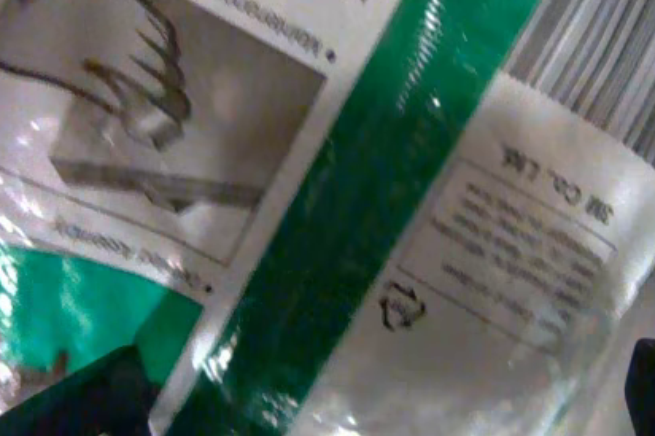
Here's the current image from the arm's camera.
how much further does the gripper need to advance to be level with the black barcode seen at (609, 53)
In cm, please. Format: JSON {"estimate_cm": 2.0}
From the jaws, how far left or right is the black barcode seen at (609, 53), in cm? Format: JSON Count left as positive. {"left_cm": -3.9}
